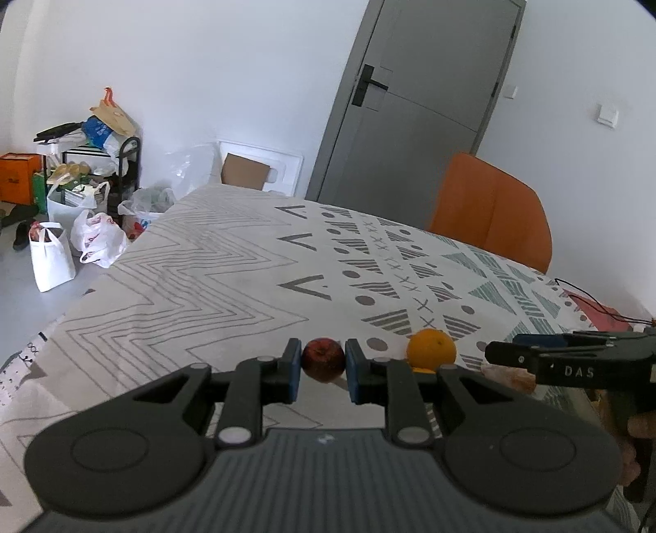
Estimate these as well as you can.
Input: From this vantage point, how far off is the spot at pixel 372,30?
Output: 118.3cm
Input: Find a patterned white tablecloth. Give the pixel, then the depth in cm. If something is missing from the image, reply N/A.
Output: 212,278, 24.3cm
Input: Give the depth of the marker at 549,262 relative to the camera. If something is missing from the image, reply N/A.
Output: N/A
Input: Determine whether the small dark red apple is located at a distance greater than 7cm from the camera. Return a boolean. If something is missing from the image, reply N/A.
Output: True
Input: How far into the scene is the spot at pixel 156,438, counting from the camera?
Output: 5.3cm
